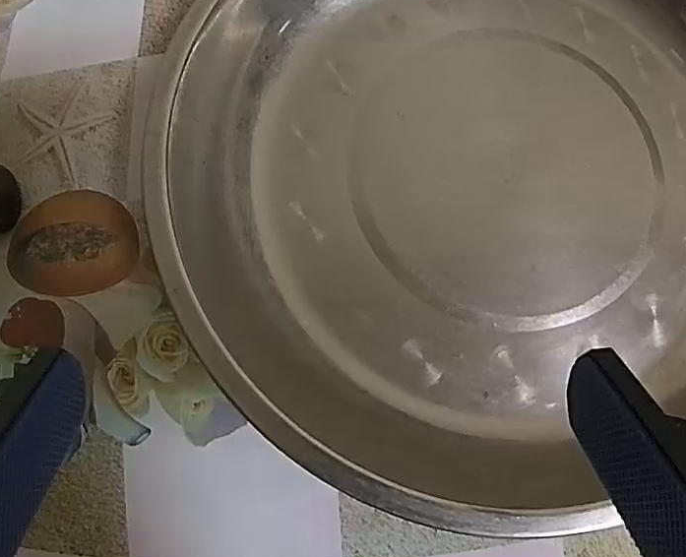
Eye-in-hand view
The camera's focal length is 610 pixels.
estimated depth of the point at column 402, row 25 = 21 cm
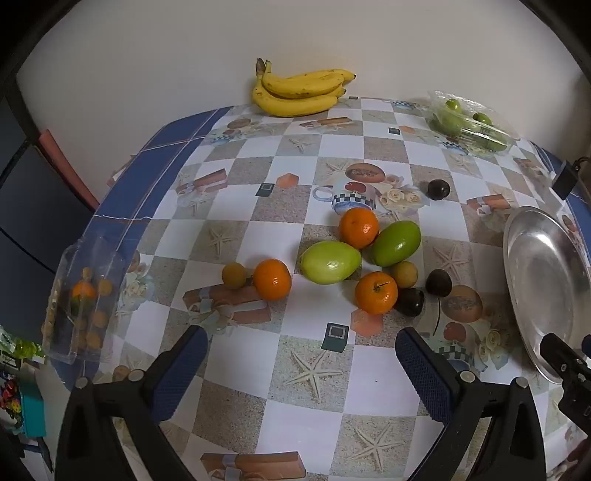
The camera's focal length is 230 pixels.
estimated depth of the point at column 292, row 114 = 37 cm
